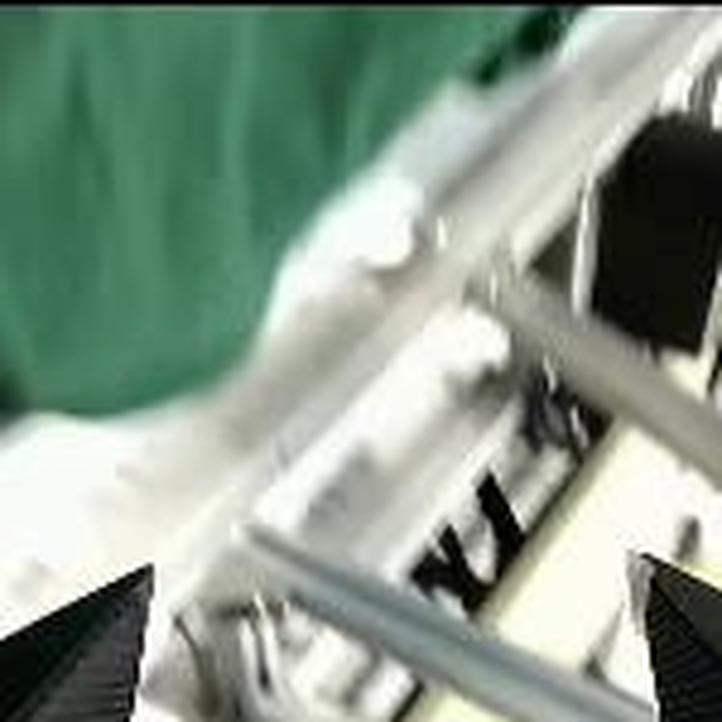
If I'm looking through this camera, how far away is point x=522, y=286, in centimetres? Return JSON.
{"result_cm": 52.3}
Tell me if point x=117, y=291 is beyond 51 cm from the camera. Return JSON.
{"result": false}
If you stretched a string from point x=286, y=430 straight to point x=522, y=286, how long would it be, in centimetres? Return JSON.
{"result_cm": 14.2}
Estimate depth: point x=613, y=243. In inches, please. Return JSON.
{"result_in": 25.5}
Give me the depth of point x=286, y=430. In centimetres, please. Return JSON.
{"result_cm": 44.5}
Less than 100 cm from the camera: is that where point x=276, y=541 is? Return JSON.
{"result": true}
